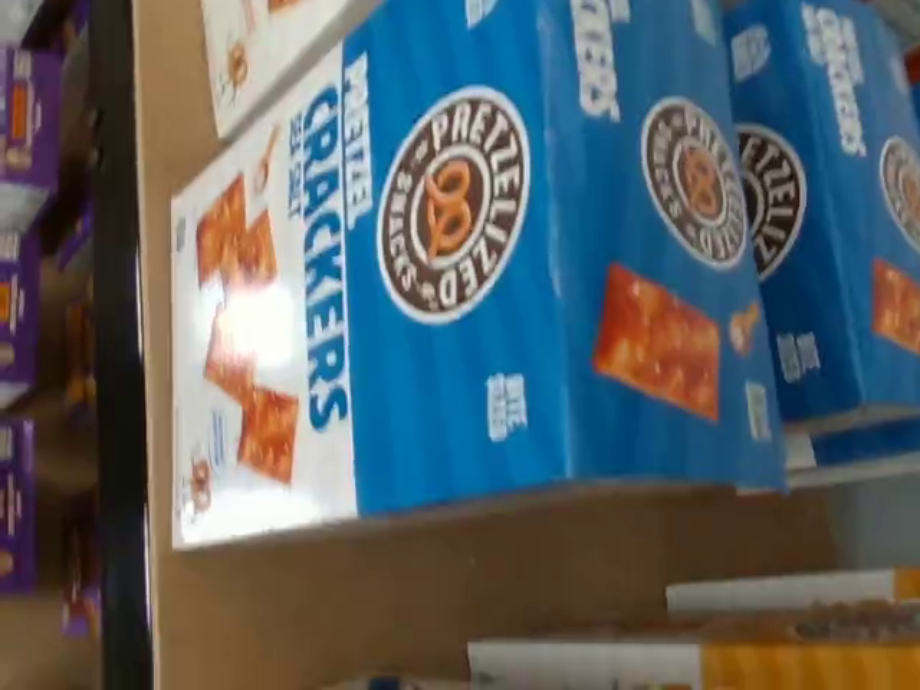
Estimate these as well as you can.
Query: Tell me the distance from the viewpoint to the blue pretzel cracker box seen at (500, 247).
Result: about 0.191 metres
